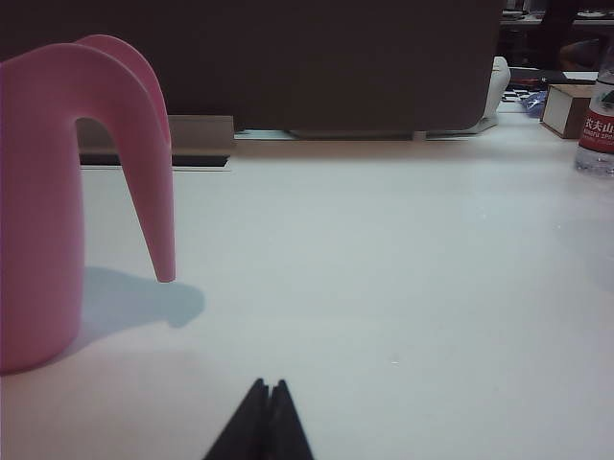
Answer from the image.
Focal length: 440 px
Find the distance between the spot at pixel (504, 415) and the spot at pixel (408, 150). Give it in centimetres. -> 52
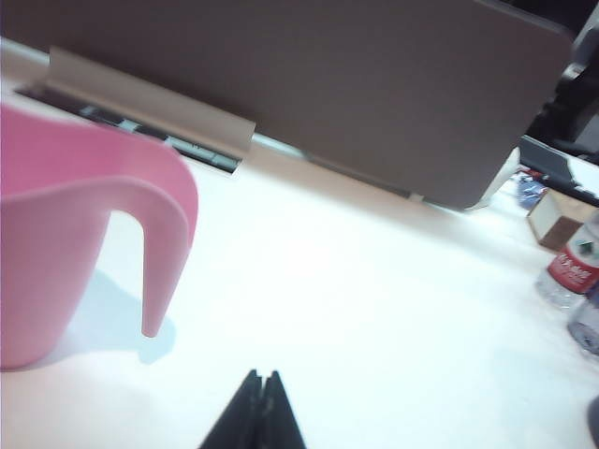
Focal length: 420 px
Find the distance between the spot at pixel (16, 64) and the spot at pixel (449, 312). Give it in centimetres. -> 85
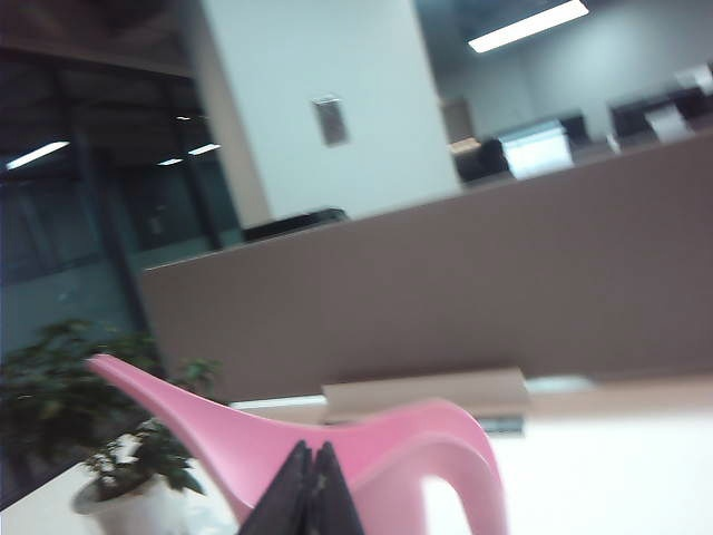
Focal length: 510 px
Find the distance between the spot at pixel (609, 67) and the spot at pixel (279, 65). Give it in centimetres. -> 383
